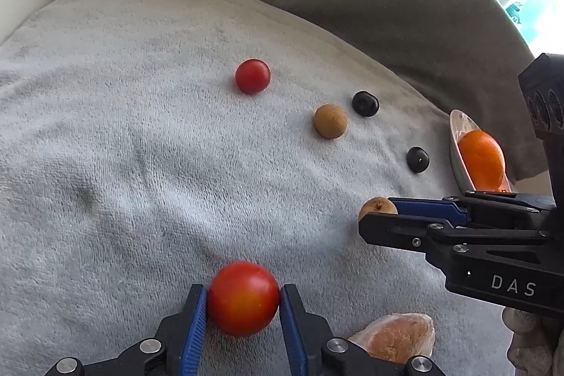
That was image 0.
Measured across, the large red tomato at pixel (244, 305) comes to thirty millimetres.
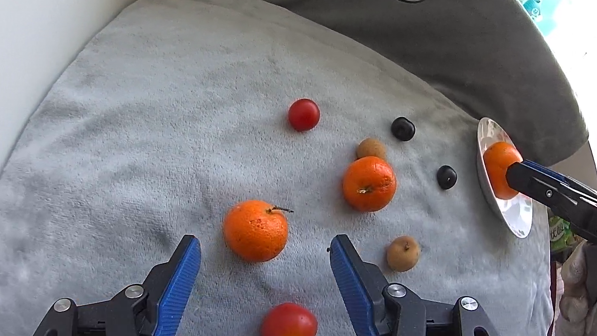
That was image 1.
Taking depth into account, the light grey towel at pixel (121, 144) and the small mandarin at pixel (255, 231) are one hundred eleven millimetres apart.
